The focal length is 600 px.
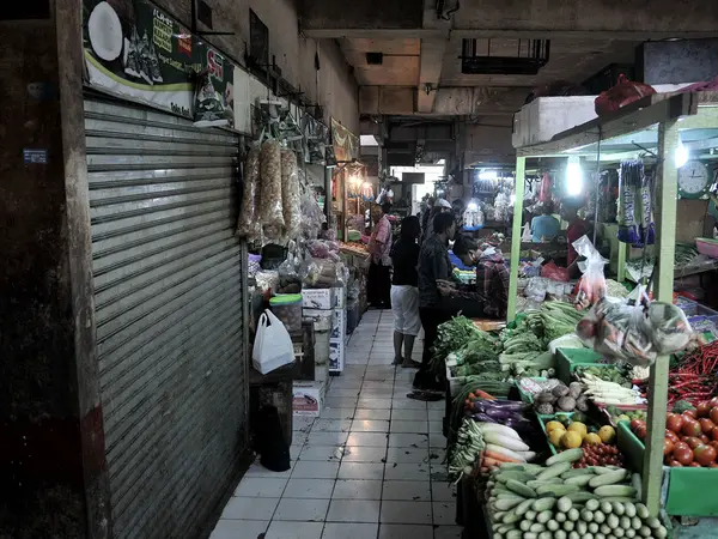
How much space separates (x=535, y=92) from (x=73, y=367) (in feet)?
20.6

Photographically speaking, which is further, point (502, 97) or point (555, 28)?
point (502, 97)

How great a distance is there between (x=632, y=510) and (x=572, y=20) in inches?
257

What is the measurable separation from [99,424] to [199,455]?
5.40 feet

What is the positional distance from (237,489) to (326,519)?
0.92 m

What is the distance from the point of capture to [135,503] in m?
3.38

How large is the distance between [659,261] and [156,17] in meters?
2.96

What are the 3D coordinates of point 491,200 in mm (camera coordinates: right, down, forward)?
(4367, -2269, 19747)

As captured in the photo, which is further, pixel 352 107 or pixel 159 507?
pixel 352 107

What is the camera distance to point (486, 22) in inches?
299

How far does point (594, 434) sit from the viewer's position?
3710 mm

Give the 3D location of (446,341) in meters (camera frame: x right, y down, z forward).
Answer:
(0.94, 0.77, 6.43)

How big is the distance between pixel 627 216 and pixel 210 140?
3220 millimetres

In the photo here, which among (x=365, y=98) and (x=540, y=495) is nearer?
(x=540, y=495)

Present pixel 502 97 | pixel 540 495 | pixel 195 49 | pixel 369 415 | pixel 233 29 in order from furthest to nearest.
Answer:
pixel 502 97, pixel 369 415, pixel 233 29, pixel 195 49, pixel 540 495

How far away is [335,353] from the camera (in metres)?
8.34

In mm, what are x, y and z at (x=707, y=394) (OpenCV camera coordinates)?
(2521, 904, 4266)

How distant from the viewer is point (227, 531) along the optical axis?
4602mm

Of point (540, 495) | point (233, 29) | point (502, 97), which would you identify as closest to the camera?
point (540, 495)

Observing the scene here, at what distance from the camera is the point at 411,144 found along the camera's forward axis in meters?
23.6

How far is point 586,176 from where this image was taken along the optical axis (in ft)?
37.1

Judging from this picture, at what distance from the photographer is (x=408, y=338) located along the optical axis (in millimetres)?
8736

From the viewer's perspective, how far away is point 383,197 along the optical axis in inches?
754
